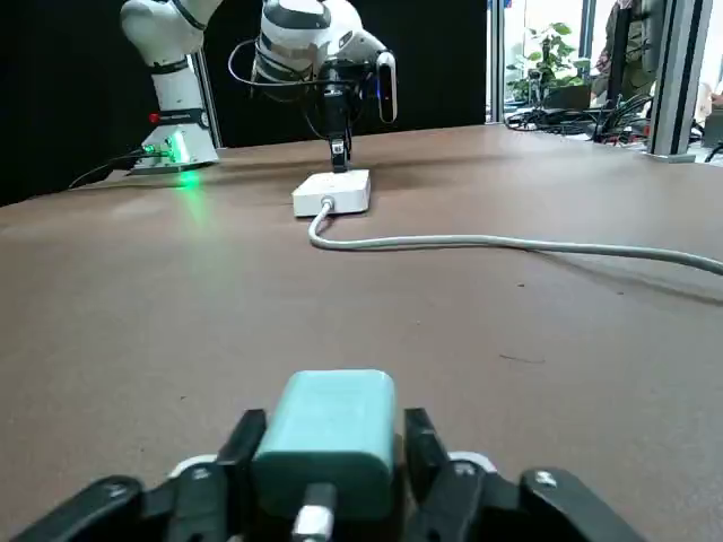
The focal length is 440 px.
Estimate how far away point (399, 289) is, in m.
0.295
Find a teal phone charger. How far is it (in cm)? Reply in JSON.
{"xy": [329, 408], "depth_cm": 14.1}
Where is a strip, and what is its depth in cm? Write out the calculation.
Location: (333, 192)
Edges: (293, 197), (369, 190)
Apparent size = sqrt((369 - 293)**2 + (197 - 190)**2) = 76 px
Physical size ~ 8.8 cm
Distance = focal length * physical size / apparent size = 440 * 8.8 / 76 = 50.9 cm
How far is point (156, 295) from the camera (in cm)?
32.3
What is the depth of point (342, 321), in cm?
25.9
